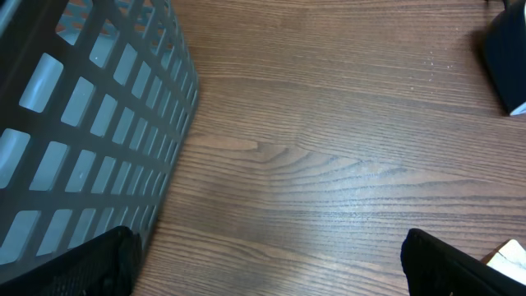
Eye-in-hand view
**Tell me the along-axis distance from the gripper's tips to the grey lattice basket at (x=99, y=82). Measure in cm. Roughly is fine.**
Roughly 9 centimeters.

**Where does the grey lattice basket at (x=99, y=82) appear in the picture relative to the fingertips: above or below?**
Above.

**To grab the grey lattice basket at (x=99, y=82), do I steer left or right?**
Left.

